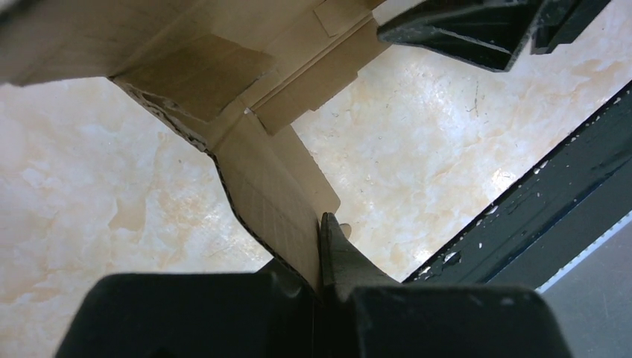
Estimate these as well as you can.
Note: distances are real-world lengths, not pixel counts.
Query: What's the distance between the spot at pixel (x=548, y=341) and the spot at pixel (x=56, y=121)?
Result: About 33.3 cm.
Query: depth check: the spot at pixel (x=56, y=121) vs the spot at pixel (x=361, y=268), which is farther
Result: The spot at pixel (x=56, y=121).
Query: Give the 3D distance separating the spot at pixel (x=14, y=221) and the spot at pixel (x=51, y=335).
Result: About 11.8 cm.
